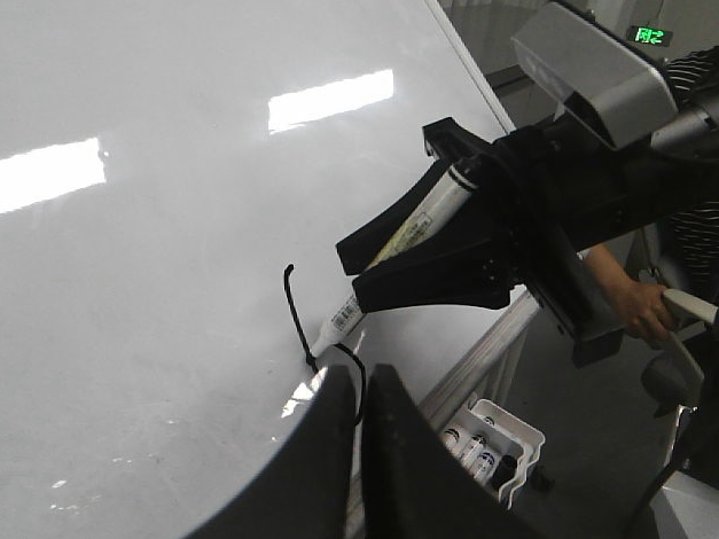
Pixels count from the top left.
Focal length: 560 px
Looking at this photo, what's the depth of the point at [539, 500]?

The depth is 1292 mm.

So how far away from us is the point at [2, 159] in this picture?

Depth: 239 mm.

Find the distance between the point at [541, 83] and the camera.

Depth: 250 mm.

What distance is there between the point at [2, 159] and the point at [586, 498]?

approx 1388 mm

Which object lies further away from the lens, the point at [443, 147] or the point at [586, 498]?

The point at [586, 498] is farther.

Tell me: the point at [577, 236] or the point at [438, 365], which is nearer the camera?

It looks like the point at [577, 236] is nearer.

